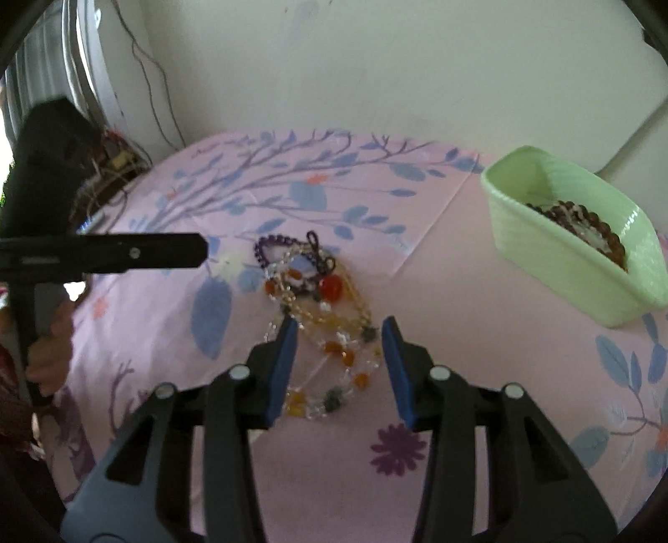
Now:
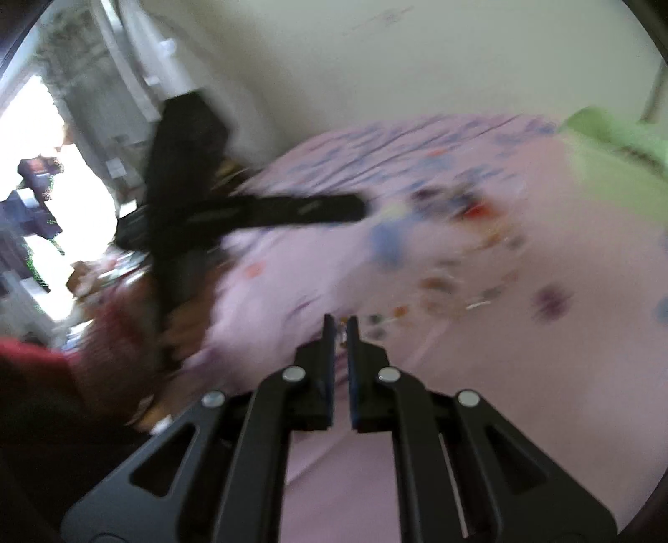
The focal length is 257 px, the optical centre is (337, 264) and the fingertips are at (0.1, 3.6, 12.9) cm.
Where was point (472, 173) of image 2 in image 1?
[351, 216]
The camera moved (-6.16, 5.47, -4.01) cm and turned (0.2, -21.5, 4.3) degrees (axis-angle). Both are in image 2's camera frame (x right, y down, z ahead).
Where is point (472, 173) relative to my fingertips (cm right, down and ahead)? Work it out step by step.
Same point in image 1: (351, 216)
Lens distortion: too large to triangulate
Depth ≈ 23.9 cm
Right of the camera ≈ 14.7 cm
Down from the camera ≈ -9.8 cm
From the fingertips = (right, down, depth) - fingertips = (14.7, -9.8, 23.9) - (0.1, 3.6, 12.9) = (14.6, -13.4, 11.0) cm
Would closing now pinch that exact spot? no
